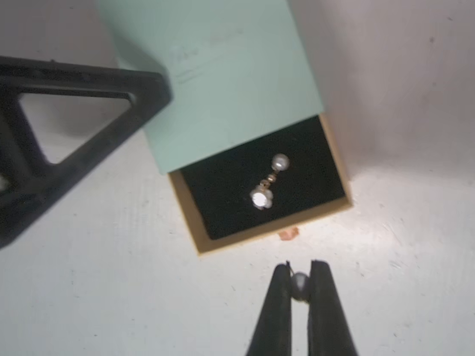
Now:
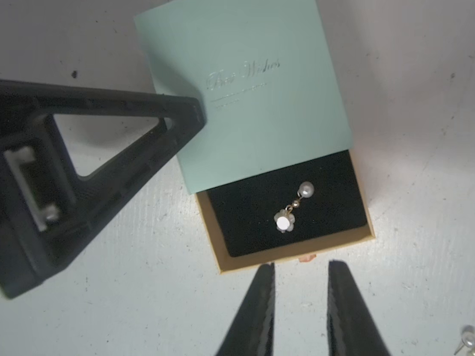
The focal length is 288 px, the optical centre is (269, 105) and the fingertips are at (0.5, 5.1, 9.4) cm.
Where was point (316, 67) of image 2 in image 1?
[283, 34]
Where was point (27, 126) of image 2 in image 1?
out of view
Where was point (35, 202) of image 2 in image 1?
out of view
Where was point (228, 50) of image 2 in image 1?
[195, 22]
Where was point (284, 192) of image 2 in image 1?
[259, 166]
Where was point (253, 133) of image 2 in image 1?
[220, 106]
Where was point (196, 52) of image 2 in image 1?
[163, 27]
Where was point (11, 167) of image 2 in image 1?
out of view
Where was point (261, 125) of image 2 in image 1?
[232, 98]
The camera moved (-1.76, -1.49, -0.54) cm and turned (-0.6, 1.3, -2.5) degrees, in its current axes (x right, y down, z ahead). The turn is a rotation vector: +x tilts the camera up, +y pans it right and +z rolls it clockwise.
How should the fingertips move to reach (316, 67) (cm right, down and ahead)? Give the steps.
Match in image 1: (283, 34)
Lens distortion: small
Without the rotation = (283, 34) rotated by (0.6, -1.3, 2.5) degrees = (280, 31)
Parallax in x = 280 - 316 = -36 px
Pixels from centre = 280 - 269 = 11 px
Depth = (focal length * move right - pixels from centre * move ahead) / parallax = (288 * (-1.76) - 11 * (-0.54)) / (-36) = (-506.88 - (-5.94)) / (-36) = -500.94 / (-36) = 13.9 cm
Right of the camera ≈ 2.2 cm
Down from the camera ≈ -1.7 cm
Offset = (right, down, depth) - fingertips = (2.2, -1.7, 13.9) - (0.5, 5.1, 9.4) = (1.7, -6.8, 4.5) cm
Between the fingers? no
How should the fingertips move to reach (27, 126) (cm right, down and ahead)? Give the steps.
Match in image 1: out of view, so can't triangulate
Estimated depth ≈ 10.2 cm
Right of the camera = (x - centre x) * depth / focal length = (27 - 269) * 10.2 / 288 = -8.6 cm
Down from the camera = (y - centre y) * depth / focal length = (126 - 105) * 10.2 / 288 = 0.7 cm
Offset = (right, down, depth) - fingertips = (-8.6, 0.7, 10.2) - (0.5, 5.1, 9.4) = (-9.1, -4.4, 0.8) cm
Between the fingers? no
